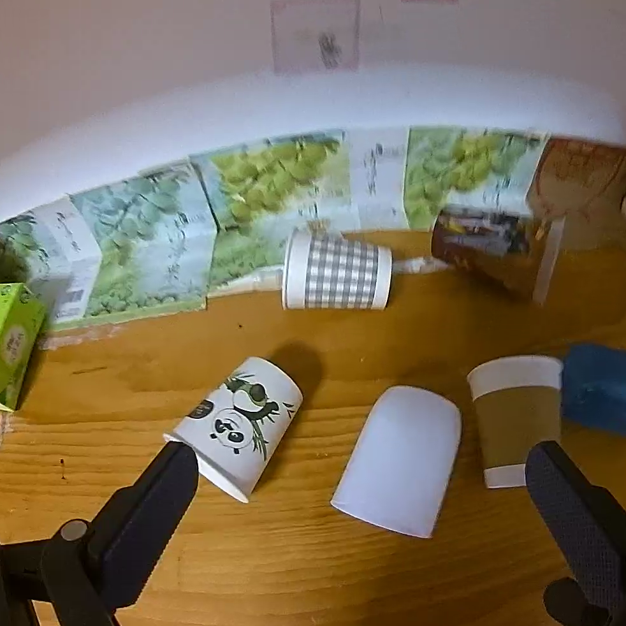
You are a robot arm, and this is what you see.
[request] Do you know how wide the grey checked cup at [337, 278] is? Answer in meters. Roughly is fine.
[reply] Approximately 0.06 meters.
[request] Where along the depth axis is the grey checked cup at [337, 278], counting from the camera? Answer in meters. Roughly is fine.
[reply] Approximately 0.31 meters.
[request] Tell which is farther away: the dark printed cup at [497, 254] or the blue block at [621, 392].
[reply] The dark printed cup.
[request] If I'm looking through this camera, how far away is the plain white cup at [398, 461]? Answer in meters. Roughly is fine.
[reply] That's 0.23 meters.
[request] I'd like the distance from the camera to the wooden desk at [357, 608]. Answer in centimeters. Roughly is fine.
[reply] Roughly 22 centimeters.
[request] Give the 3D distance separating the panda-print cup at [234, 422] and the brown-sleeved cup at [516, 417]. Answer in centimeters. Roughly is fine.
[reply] Approximately 18 centimeters.
